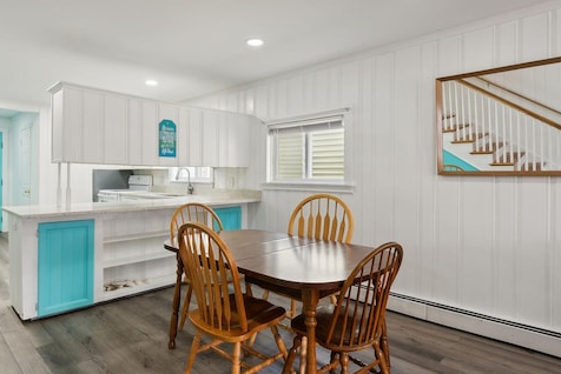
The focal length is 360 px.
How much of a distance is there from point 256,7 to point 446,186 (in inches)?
78.1

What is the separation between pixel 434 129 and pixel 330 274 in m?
1.82

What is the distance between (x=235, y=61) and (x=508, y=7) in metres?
2.31

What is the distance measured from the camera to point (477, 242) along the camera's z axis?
2776 mm

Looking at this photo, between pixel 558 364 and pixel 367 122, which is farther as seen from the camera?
pixel 367 122

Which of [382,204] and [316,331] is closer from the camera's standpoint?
[316,331]

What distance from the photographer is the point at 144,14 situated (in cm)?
251

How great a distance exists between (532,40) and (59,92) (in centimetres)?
370

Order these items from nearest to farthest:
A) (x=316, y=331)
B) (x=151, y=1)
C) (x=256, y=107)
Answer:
(x=316, y=331), (x=151, y=1), (x=256, y=107)

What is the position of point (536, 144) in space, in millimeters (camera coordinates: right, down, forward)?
(1715, -293, 2511)

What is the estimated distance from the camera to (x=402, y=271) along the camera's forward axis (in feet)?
10.4

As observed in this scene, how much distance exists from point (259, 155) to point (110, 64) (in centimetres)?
194

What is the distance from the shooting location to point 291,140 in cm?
408

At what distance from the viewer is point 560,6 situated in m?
2.42

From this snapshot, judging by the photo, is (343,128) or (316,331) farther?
(343,128)

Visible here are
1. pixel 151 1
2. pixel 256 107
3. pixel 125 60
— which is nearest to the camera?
pixel 151 1

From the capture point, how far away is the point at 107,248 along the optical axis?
337 centimetres

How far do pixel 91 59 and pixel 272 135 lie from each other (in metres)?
2.09

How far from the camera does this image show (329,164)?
373 cm

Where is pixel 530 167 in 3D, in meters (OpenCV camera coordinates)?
(1.69, -0.14, 2.54)

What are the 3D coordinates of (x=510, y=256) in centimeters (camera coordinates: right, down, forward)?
(162, 49, 264)

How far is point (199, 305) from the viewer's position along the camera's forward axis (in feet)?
5.99

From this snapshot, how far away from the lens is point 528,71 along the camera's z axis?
252cm
